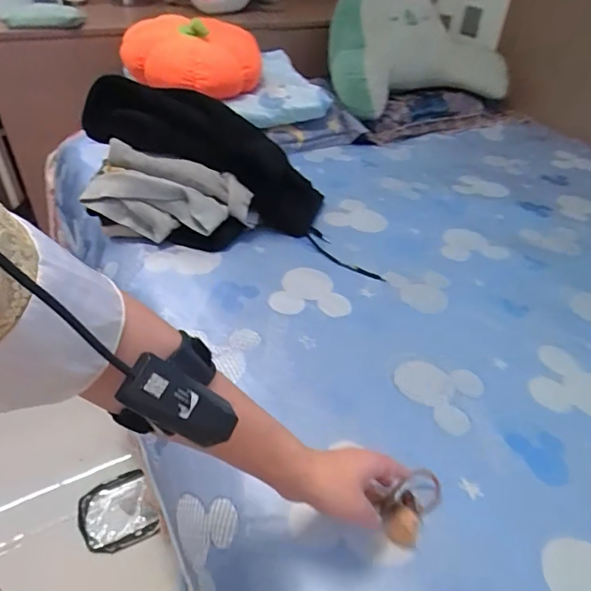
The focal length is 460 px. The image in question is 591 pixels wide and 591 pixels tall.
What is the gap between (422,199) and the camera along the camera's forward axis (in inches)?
42.74

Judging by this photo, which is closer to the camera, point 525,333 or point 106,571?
point 525,333

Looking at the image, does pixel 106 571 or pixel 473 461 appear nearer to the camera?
pixel 473 461

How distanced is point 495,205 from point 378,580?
88.7 cm

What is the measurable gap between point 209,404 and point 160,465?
1.268ft

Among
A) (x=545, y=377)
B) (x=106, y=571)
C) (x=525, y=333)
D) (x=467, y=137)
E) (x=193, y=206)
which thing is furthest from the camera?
(x=467, y=137)

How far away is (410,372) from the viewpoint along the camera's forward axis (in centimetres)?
65.1

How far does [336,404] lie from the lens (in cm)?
58.7

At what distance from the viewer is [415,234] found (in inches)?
37.76

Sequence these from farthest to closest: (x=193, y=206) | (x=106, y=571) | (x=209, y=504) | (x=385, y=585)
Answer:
(x=106, y=571), (x=193, y=206), (x=209, y=504), (x=385, y=585)

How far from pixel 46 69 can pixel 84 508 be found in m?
1.08

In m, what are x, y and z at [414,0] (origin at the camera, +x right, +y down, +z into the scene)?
(0.353, -0.873, 1.371)

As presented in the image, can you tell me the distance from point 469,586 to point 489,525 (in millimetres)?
70

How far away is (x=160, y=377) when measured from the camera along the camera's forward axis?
27.0cm

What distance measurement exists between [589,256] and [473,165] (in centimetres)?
45.3

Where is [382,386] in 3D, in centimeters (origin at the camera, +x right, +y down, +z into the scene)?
(11.9, 12.5, 62.3)

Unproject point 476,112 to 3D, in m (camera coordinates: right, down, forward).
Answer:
(0.582, -0.589, 1.485)

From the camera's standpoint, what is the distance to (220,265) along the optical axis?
0.81 meters

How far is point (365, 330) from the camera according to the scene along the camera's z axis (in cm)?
70.4

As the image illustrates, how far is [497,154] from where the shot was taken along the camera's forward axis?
1308 millimetres

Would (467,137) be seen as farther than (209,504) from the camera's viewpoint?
Yes

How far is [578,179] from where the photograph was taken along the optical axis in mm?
1236

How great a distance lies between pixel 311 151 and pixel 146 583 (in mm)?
1090
